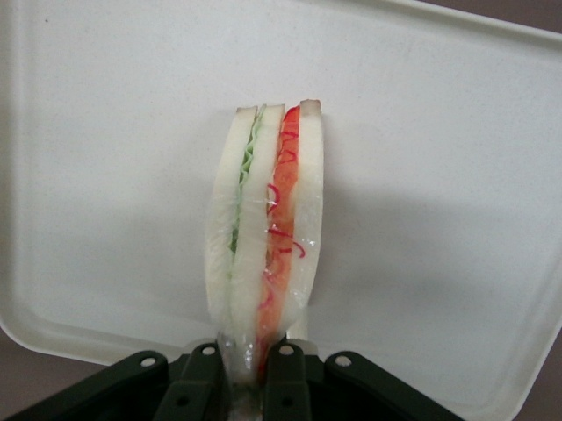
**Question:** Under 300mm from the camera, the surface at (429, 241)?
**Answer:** yes

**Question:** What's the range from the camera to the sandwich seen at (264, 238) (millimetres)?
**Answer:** 144mm

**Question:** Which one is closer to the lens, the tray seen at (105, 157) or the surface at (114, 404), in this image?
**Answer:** the surface at (114, 404)

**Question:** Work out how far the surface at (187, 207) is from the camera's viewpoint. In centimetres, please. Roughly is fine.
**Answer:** 22cm

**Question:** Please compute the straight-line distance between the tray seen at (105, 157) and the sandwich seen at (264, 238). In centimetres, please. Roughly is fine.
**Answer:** 14cm

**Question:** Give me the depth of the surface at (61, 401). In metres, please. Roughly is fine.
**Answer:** 0.09m

